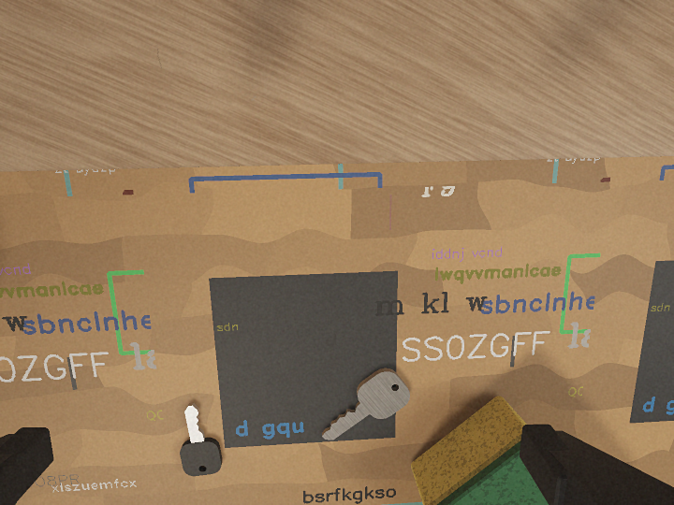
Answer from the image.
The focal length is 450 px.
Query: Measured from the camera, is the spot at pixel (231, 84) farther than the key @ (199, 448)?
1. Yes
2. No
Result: 2. No
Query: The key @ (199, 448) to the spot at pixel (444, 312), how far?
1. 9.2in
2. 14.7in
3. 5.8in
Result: 3. 5.8in
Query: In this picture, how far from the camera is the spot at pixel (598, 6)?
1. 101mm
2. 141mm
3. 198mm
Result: 3. 198mm
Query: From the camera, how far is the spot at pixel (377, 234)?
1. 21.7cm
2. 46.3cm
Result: 1. 21.7cm
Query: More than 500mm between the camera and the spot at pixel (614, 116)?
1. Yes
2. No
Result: 2. No
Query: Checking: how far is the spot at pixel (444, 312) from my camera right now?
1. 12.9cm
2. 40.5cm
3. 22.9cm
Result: 3. 22.9cm
